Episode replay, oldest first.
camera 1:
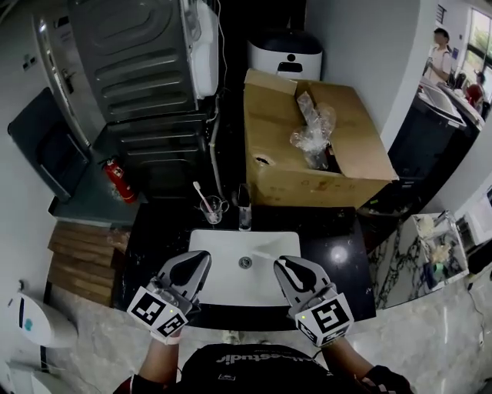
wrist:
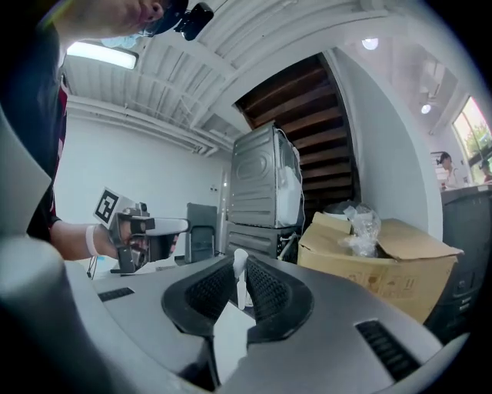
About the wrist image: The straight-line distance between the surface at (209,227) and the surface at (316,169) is 2.2m.
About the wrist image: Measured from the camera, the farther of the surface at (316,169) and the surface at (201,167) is the surface at (201,167).
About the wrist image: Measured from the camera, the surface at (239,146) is 1.1m away.
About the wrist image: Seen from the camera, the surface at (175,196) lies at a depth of 1.9m.
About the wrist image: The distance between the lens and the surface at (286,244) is 0.7m.
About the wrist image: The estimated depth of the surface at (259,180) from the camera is 0.9m.
